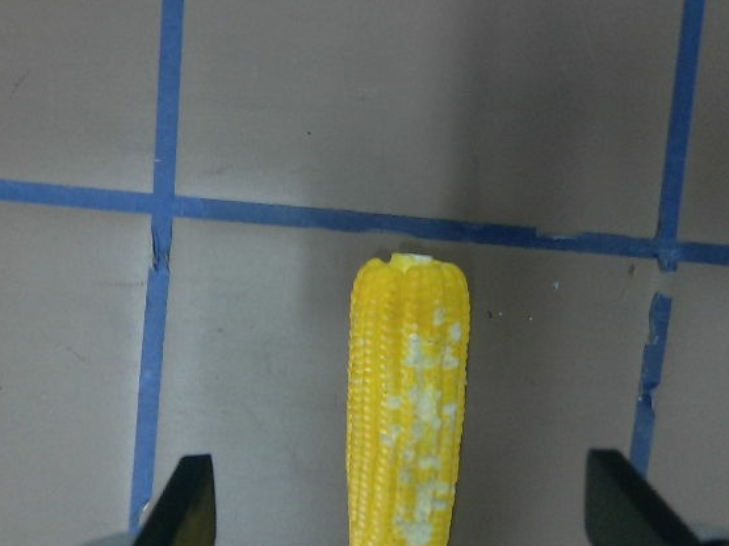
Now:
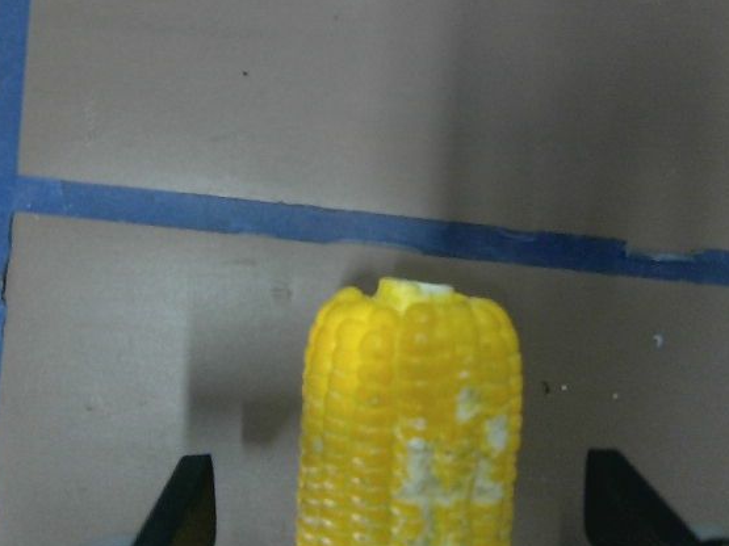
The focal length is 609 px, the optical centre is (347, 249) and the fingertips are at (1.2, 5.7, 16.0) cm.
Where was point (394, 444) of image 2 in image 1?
[402, 337]
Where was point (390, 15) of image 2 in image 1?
[394, 96]
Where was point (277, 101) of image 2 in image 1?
[328, 149]
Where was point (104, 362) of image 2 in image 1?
[229, 303]
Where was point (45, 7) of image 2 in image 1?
[188, 95]
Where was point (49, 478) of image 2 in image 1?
[196, 371]
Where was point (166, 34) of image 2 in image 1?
[261, 110]
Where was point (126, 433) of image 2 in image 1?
[242, 344]
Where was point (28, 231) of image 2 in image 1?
[182, 228]
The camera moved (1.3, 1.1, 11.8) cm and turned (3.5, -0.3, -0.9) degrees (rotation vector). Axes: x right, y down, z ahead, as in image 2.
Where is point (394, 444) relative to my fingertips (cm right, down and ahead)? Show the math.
Match in image 1: (402, 337)
Lens distortion: small
Corrected for the turn = (402, 337) rotated by (-3.5, 0.3, 0.9) degrees = (404, 376)
Parallax in y = 376 − 444 = -68 px
Pixels from centre = 376 − 249 = 127 px
Depth = (focal length × move down − pixels from centre × move ahead) / parallax = (609 × 1.1 − 127 × 11.8) / (-68) = (669.9 − 1498.6) / (-68) = -828.7 / (-68) = 12.2 cm
Right of the camera = (x − centre x) × depth / focal length = (394 − 347) × 12.2 / 609 = 0.9 cm
Down from the camera = (y − centre y) × depth / focal length = (444 − 249) × 12.2 / 609 = 3.9 cm
Offset = (right, down, depth) − fingertips = (0.9, 3.9, 12.2) − (1.2, 5.7, 16.0) = (-0.3, -1.8, -3.8) cm
Is that point where the fingertips would close? no
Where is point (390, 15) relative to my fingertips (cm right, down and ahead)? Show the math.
Match in image 1: (394, 96)
Lens distortion: small
Corrected for the turn = (394, 96) rotated by (-3.5, 0.3, 0.9) degrees = (399, 136)
Parallax in y = 136 − 15 = 121 px
Pixels from centre = 136 − 249 = -113 px
Depth = (focal length × move down − pixels from centre × move ahead) / parallax = (609 × 1.1 − (-113) × 11.8) / 121 = (669.9 − (-1333.4)) / 121 = 2003.3 / 121 = 16.6 cm
Right of the camera = (x − centre x) × depth / focal length = (390 − 347) × 16.6 / 609 = 1.2 cm
Down from the camera = (y − centre y) × depth / focal length = (15 − 249) × 16.6 / 609 = -6.4 cm
Offset = (right, down, depth) − fingertips = (1.2, -6.4, 16.6) − (1.2, 5.7, 16.0) = (0.0, -12.1, 0.6) cm
Is that point where the fingertips would close? no
